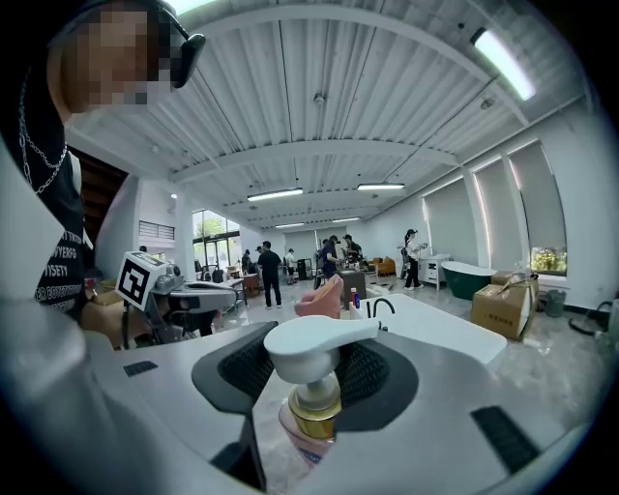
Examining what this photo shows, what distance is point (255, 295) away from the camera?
4.697 meters

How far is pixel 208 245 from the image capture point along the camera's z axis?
5179 mm

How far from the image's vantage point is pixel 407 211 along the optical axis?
4321 mm

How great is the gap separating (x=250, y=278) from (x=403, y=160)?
523.3 centimetres

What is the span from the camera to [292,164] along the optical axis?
241.9 cm

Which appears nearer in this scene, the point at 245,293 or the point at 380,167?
the point at 380,167

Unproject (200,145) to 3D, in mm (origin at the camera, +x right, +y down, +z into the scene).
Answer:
(-1238, -1218, 1247)

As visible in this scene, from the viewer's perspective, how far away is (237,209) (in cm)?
375.1

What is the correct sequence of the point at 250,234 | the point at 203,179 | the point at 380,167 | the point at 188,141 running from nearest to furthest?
the point at 188,141
the point at 203,179
the point at 380,167
the point at 250,234

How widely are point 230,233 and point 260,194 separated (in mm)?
3127

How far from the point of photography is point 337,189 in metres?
3.702

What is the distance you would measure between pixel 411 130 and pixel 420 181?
2.266 m

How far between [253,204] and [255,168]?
1.602 m

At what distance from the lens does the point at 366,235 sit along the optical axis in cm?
600.6

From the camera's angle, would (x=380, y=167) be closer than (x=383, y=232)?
Yes

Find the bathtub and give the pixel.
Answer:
(440, 324)

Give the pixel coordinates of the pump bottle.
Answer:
(316, 410)

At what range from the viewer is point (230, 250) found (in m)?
5.232

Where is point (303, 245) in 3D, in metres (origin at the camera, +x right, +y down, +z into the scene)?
(-0.161, -0.195, 5.474)
